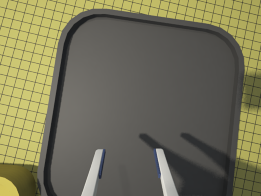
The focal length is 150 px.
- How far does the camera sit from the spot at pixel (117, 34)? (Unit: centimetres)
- 19 centimetres
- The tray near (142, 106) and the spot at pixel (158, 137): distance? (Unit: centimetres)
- 4 centimetres
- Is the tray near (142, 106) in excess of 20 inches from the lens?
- no
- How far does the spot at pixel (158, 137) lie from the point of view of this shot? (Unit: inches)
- 7 inches
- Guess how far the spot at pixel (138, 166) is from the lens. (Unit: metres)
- 0.18 metres
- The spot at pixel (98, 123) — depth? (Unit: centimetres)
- 18 centimetres
